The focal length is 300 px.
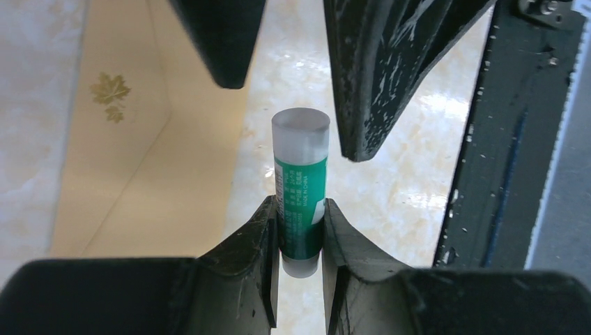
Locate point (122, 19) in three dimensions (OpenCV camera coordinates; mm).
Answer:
(-119, -99, 199)

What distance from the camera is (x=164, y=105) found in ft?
0.696

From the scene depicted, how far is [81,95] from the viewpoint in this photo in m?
0.197

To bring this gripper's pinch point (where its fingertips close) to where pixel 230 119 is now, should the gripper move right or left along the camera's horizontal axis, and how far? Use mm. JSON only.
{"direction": "left", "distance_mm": 53}

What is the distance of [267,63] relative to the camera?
23.2 centimetres

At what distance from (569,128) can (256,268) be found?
1.340 feet

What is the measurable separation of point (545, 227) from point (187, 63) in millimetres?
404

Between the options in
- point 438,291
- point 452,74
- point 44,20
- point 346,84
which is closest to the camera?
point 438,291

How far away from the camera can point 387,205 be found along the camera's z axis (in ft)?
0.913

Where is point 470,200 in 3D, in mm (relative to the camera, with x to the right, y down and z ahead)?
(174, 34, 306)

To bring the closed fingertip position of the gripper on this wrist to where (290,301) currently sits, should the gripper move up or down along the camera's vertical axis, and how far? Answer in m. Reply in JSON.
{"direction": "down", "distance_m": 0.096}

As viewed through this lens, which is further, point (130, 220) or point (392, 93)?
point (130, 220)

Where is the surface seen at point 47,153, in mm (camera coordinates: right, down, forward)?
(-167, -9, 196)

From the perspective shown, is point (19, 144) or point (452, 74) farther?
point (452, 74)

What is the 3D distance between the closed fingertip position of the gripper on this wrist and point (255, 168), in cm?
9.8

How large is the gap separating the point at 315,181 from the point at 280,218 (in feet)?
0.079

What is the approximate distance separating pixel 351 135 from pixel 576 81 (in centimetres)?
39.4

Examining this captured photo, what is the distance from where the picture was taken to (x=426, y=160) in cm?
28.6

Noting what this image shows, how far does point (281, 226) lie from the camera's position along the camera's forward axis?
119 mm

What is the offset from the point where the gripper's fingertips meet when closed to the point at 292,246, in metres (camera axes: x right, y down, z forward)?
(-0.003, 0.012, -0.029)

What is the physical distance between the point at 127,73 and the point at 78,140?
5.5cm

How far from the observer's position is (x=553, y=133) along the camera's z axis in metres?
0.323

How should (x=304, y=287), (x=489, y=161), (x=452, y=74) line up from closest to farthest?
(x=304, y=287) → (x=452, y=74) → (x=489, y=161)

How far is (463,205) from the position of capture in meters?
0.304

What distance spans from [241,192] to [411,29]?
0.634ft

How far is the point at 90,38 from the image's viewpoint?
195mm

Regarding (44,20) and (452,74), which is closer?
(44,20)
